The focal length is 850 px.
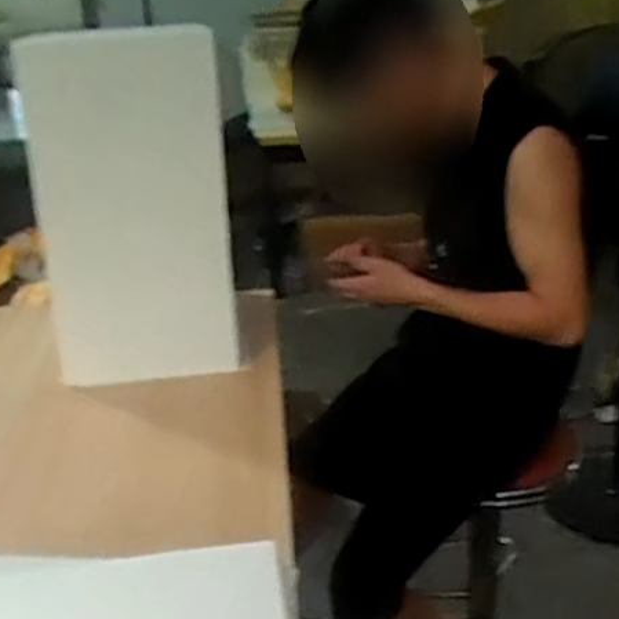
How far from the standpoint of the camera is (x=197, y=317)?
4.229ft

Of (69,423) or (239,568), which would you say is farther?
(69,423)

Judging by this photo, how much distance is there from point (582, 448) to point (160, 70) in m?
1.77

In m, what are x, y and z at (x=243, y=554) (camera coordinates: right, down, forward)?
(-0.049, 0.180, 0.623)

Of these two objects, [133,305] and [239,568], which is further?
[133,305]

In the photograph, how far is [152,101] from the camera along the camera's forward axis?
3.788 feet

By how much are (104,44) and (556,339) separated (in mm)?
757

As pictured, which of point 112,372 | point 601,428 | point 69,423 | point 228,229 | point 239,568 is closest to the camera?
point 239,568

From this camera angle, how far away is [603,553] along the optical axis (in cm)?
202.6

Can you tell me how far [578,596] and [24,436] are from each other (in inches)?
50.86

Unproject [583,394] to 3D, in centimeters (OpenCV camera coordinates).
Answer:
(90.4, 28.2, 282.0)

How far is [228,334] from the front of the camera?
1.28 meters

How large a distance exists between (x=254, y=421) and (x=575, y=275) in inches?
19.90

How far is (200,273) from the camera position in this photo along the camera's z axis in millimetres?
1253

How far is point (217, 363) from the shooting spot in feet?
4.30

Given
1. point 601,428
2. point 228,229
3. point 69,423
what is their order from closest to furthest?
point 69,423
point 228,229
point 601,428

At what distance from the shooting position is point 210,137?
1167 millimetres

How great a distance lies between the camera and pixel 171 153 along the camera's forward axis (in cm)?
117.8

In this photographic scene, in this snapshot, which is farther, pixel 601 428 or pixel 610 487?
pixel 601 428

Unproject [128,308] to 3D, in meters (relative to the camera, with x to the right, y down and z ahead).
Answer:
(-0.280, -0.002, 1.314)

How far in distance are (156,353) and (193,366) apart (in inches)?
2.58

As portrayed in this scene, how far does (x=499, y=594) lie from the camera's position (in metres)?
1.76

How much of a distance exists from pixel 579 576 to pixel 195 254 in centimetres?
118.6
